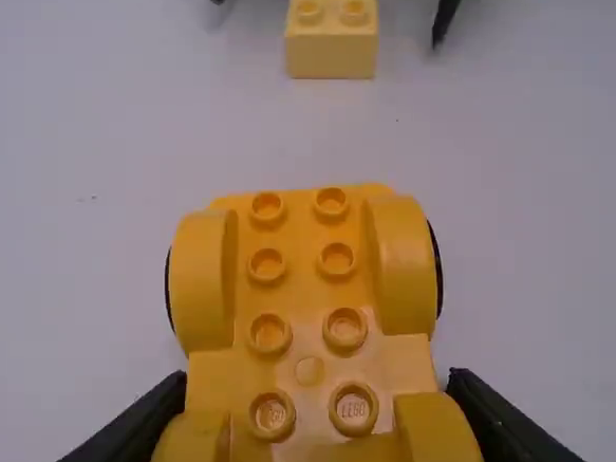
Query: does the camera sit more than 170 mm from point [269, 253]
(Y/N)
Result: N
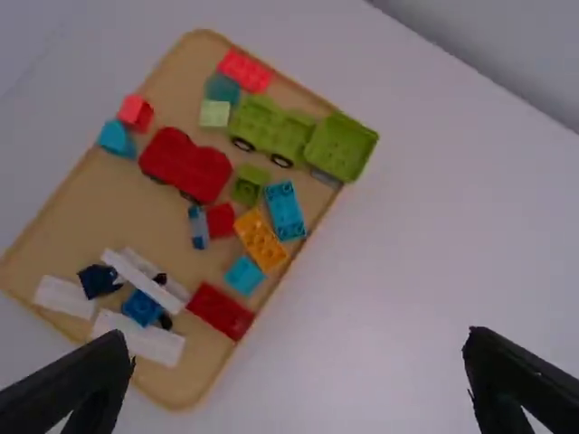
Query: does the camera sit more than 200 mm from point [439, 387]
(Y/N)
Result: Y
